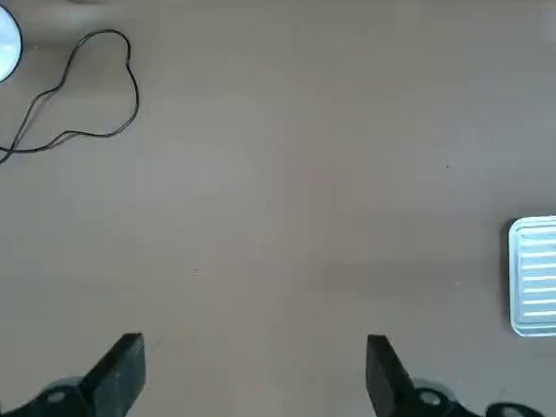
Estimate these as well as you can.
**Question:** What's the depth of the surface at x=448, y=145 in this frame? Round it. Use a full sentence.
**Answer:** The camera sees the surface at x=448, y=145 at a depth of 24 inches.

**Question:** Could you check if the surface at x=2, y=56 is closer to the camera than 10 inches? Write 1 for yes and 0 for no.
**Answer:** 0

**Question:** Distance of the surface at x=165, y=91 from the lens? Round it. Use a full sentence.
**Answer:** Relative to the camera, the surface at x=165, y=91 sits at a depth of 25 inches.

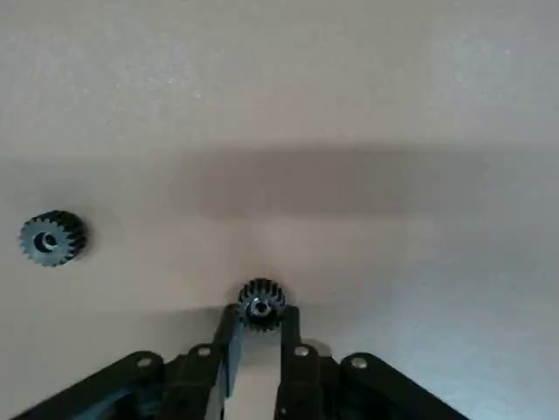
**Question:** What's the depth of the surface at x=246, y=329 in this frame? Round it. Use a full sentence.
**Answer:** The camera sees the surface at x=246, y=329 at a depth of 6 inches.

**Question:** Could you check if the surface at x=354, y=192 is closer to the camera than 3 inches? Write 1 for yes and 0 for no.
**Answer:** 0

**Question:** Distance of the surface at x=65, y=395 from the lens? Round it. Use a full sentence.
**Answer:** Relative to the camera, the surface at x=65, y=395 sits at a depth of 3 inches.

